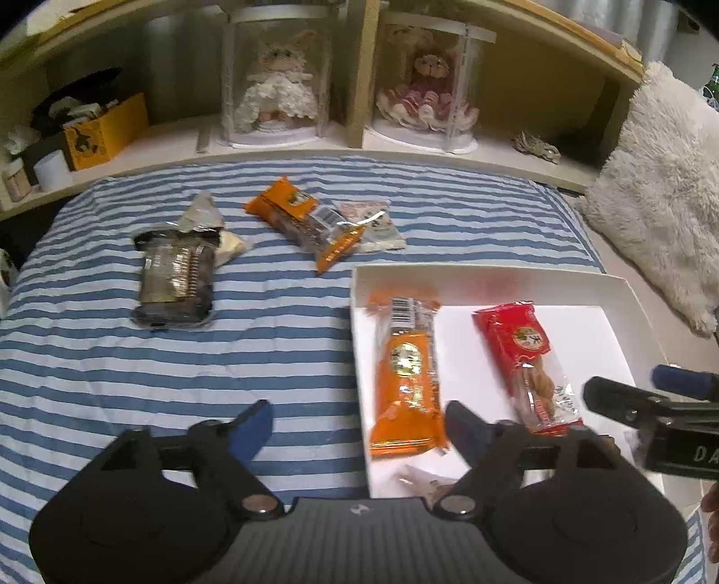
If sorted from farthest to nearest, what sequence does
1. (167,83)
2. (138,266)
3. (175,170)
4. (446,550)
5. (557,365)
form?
(167,83)
(175,170)
(138,266)
(557,365)
(446,550)

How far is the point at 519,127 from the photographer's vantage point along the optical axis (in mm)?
619

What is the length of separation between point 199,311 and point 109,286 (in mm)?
114

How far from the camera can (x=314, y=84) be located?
1.256 feet

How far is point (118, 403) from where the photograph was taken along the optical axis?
20.1 centimetres

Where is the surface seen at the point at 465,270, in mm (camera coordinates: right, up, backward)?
(89, 49, -270)

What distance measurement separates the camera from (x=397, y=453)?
0.214 meters

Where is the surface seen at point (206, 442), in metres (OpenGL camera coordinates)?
(-0.044, -0.033, -0.086)

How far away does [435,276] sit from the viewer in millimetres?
271

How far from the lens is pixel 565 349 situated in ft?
0.947

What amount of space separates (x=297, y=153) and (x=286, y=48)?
0.544 feet

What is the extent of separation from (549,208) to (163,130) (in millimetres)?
691

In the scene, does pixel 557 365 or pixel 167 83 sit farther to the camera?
pixel 167 83

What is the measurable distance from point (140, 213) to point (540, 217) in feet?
1.677

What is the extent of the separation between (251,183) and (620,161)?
0.563m

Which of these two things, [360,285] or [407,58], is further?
[407,58]

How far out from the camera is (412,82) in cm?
42.8

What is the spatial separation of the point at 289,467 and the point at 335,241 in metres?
0.190

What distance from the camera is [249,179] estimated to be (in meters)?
0.367

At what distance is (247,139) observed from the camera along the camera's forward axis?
41.0cm

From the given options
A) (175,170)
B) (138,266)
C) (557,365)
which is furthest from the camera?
(175,170)

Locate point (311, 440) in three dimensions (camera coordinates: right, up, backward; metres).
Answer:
(-0.033, -0.077, -0.219)

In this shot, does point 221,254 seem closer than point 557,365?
No
